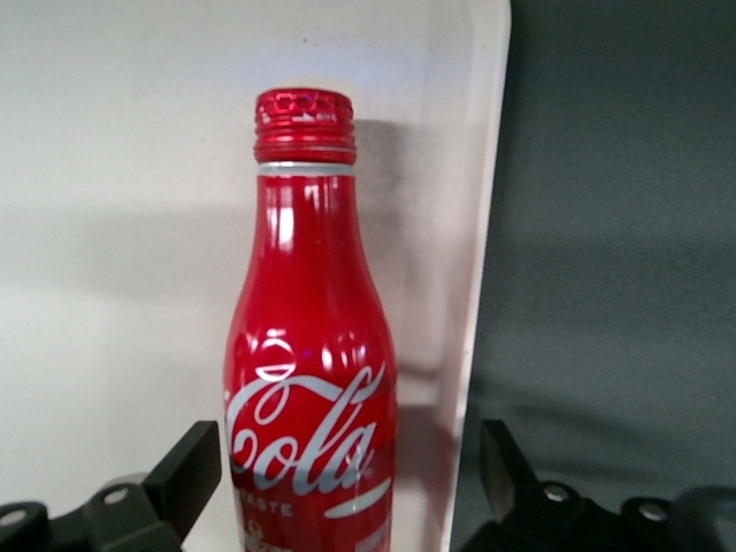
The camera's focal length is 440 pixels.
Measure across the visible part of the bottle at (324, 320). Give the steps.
Physical size: about 4.4 cm
Edges: (232, 320), (384, 320)
Size in the image = 384 - 232 = 152 px
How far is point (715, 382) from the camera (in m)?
0.154
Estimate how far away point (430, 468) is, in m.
0.172
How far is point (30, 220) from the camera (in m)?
0.175
